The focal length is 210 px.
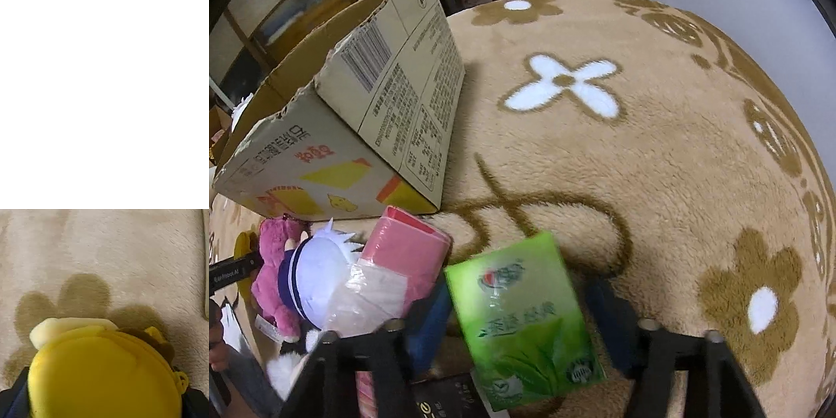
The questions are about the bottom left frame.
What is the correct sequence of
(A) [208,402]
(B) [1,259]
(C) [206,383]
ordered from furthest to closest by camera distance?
1. (B) [1,259]
2. (C) [206,383]
3. (A) [208,402]

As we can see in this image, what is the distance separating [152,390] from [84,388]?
29 mm

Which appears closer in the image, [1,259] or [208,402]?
[208,402]

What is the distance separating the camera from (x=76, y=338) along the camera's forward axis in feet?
0.305

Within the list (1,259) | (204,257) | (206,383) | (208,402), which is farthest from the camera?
(1,259)

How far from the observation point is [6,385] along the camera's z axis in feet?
0.424

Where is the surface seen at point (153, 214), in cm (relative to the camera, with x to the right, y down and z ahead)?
(4.1, -8.2, 15.2)

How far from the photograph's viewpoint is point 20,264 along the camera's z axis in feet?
0.504

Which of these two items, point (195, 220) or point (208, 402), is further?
point (195, 220)

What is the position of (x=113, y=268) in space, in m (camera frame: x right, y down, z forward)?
(0.007, -0.032, 0.143)

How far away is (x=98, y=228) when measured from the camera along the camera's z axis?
0.154m

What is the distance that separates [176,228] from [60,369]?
0.133 meters

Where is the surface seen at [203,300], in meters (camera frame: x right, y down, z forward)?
(0.068, -0.009, 0.130)

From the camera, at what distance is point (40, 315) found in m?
0.140

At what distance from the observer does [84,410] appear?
0.082 metres

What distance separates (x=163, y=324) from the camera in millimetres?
129

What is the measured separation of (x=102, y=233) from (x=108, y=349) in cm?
10.1

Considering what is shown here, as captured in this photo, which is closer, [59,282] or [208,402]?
[208,402]

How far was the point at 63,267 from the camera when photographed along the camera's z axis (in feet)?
0.486

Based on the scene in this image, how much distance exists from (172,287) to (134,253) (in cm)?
3.7

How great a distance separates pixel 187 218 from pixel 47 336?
13.9cm

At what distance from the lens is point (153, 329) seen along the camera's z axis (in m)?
0.111

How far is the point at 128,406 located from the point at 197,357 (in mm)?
65
